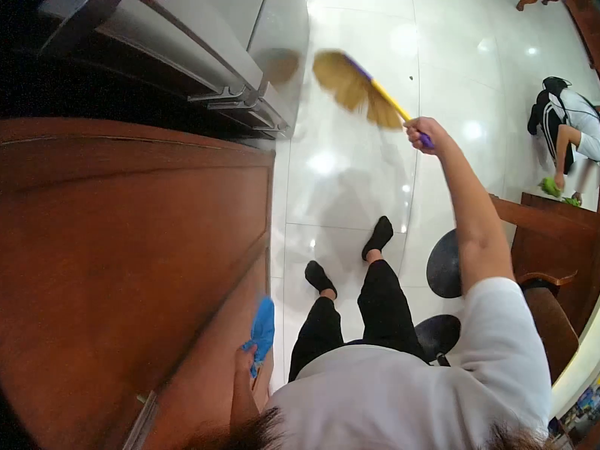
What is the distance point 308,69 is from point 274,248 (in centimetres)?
91.0

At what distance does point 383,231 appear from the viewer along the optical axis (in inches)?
41.79

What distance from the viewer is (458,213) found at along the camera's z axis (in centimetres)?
31.5

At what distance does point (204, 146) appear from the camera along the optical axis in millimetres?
452

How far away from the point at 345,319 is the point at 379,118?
3.041 ft

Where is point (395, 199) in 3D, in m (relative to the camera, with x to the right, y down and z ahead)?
(0.449, -0.120, 1.020)

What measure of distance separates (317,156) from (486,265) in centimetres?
89.8

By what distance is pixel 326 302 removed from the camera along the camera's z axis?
3.346 ft

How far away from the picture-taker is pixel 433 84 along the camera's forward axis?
0.866m

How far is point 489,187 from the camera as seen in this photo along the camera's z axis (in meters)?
0.948

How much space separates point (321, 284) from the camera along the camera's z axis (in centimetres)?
116.4

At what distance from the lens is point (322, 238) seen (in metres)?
1.107

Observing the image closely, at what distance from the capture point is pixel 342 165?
1025 mm

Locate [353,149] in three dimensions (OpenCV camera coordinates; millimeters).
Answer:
(240, -343, 995)

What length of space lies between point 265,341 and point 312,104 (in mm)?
993

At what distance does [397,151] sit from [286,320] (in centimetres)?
108.1

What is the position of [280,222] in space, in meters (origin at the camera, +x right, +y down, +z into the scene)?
(-0.094, -0.013, 1.125)

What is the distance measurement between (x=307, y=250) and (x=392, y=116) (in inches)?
30.47
